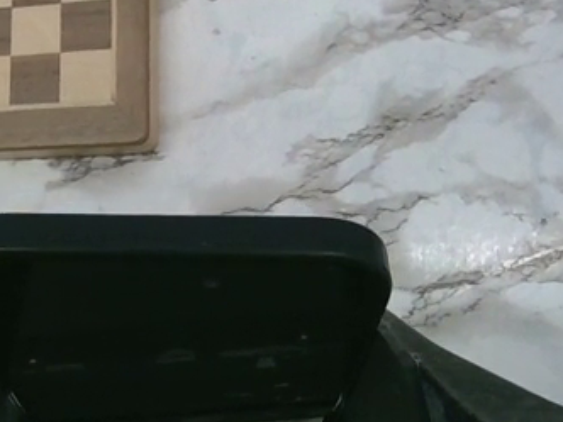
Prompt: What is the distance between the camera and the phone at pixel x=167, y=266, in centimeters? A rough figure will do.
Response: 10 cm or so.

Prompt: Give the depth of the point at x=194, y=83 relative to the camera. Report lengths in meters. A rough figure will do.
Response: I'd say 0.39 m.

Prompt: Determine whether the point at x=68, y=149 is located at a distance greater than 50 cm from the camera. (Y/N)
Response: N

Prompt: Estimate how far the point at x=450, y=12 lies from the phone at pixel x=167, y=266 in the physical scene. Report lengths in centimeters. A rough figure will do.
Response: Best guess: 34 cm.

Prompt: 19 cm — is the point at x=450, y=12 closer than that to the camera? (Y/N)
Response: N

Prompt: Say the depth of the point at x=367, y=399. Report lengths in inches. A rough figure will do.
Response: 5 in.

